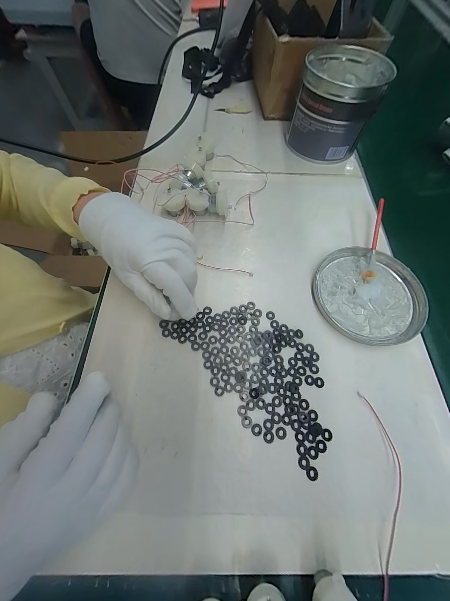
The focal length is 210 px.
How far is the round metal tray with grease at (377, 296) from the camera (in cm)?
25.9
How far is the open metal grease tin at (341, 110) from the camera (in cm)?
34.4
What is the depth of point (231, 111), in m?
0.416
